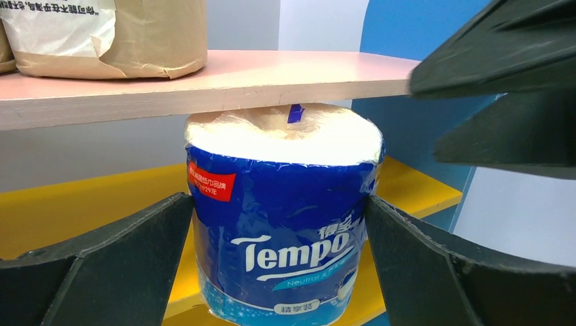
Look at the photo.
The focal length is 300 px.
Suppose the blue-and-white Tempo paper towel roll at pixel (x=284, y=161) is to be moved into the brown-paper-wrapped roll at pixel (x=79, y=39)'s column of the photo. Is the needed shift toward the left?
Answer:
yes
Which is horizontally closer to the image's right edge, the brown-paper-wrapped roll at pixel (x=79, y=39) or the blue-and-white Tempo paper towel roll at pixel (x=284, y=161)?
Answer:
the blue-and-white Tempo paper towel roll
